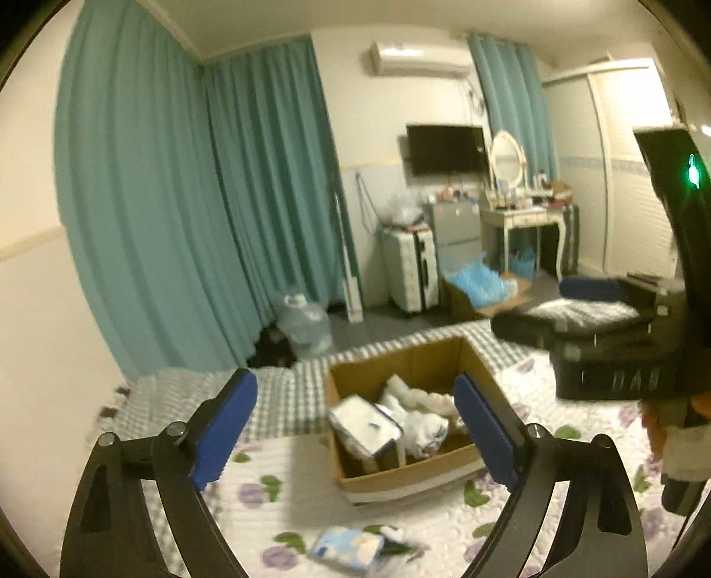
Estimate the distance between the camera and the spot at pixel (357, 279).
The camera is 2.17 meters from the spot at pixel (357, 279).

Looking at this photo, what's the depth of the spot at pixel (401, 111)?
Depth: 1.65 meters.

Guess how far the spot at pixel (427, 305) is from the lens.
Roughly 2.02 meters from the viewpoint.

From this vantage point, how far off is the spot at pixel (394, 310)?
I'd estimate 2.20 meters.

Judging from the image, how far is the spot at pixel (394, 310) from the spot at pixel (357, 279)?
Around 0.39 meters, point to point.

Depth estimate for the spot at pixel (544, 422), please.
0.31 meters or so.

What's the distance between the spot at pixel (513, 100) and the spot at pixel (401, 111)?
~1.03 meters

